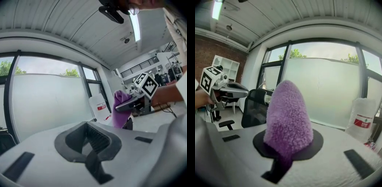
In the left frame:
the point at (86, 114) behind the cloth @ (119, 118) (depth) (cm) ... 112.2
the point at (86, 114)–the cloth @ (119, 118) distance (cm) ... 123.8
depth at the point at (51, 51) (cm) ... 89.1
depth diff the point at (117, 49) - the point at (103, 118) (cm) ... 96.3
